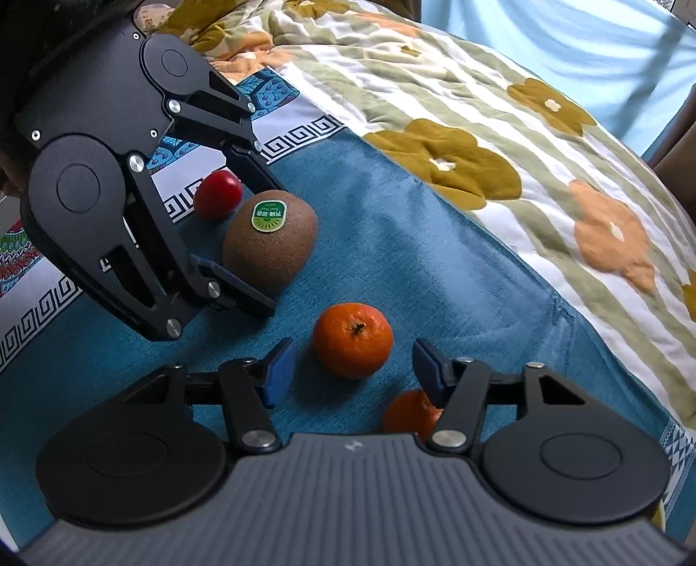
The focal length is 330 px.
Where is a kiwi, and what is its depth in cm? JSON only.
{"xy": [270, 242], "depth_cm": 16.5}
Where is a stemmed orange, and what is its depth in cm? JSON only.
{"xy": [352, 340], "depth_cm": 14.8}
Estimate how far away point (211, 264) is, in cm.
13.3
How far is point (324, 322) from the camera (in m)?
0.157
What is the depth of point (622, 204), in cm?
56.4
